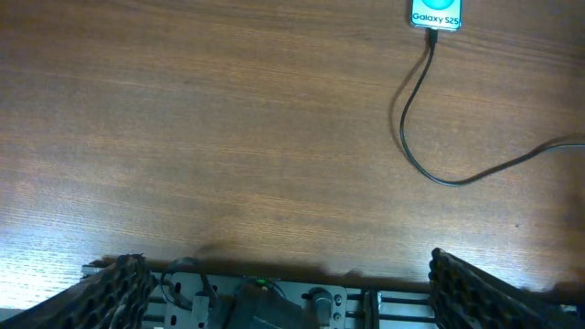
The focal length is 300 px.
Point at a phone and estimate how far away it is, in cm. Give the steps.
Pixel: (435, 14)
Opposite edges: (410, 15), (461, 15)
Apparent size = 461 - 410 = 51 px
Real size ≈ 7.0 cm
Distance from the camera = focal length * real size / apparent size = 300 * 7.0 / 51 = 41.2 cm
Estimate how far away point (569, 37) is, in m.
0.423
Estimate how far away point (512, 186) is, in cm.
39.6
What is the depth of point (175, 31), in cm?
38.0
